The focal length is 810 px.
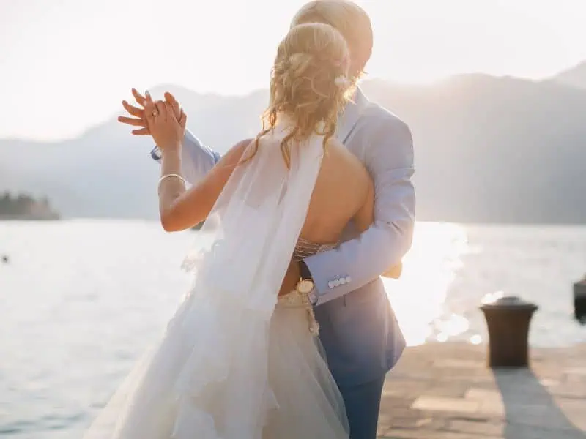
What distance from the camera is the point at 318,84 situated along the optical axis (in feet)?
7.28

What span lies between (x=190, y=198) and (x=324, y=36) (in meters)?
0.58

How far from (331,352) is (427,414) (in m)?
3.99

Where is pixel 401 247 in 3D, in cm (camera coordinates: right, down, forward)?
(31, 8, 232)

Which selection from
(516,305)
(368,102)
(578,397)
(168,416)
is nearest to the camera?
(168,416)

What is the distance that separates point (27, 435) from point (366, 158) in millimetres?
13587

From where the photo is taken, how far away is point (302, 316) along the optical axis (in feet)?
7.73

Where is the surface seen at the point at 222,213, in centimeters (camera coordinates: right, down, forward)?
(-20, -2, 229)

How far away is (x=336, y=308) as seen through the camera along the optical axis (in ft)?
7.91

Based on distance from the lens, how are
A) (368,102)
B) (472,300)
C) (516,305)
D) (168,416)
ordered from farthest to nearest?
(472,300) > (516,305) > (368,102) > (168,416)

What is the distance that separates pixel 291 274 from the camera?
2318 millimetres

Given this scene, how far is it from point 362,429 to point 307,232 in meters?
0.63

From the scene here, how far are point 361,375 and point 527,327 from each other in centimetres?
610

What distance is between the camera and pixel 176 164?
8.09 feet

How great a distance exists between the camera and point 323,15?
2387mm

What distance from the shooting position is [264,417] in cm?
222

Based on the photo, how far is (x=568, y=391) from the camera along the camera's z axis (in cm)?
687

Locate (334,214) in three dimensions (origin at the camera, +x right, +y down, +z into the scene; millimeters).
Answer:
(119, -14, 2322)

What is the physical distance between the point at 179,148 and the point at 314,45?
0.59m

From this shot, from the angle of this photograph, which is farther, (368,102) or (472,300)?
(472,300)

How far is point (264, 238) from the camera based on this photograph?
2236 millimetres

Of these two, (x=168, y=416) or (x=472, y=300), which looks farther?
(x=472, y=300)

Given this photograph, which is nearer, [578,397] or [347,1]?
[347,1]
